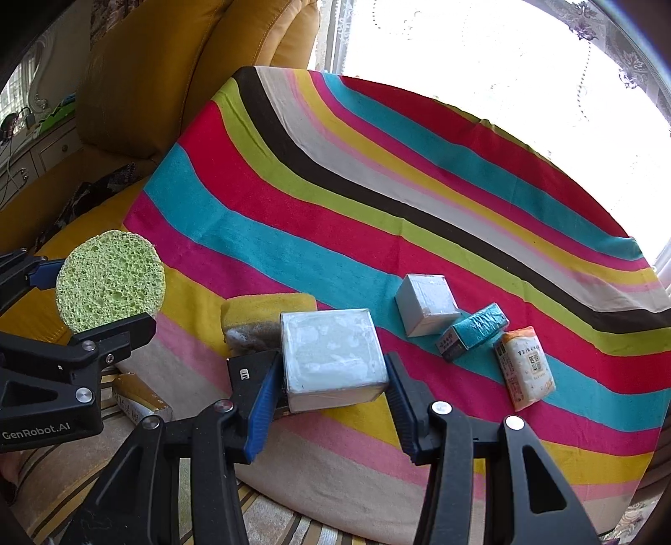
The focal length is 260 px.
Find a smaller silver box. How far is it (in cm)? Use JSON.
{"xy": [426, 304], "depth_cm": 19.8}
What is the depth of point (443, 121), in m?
0.40
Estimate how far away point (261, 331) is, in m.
0.16
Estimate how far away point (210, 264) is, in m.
0.24
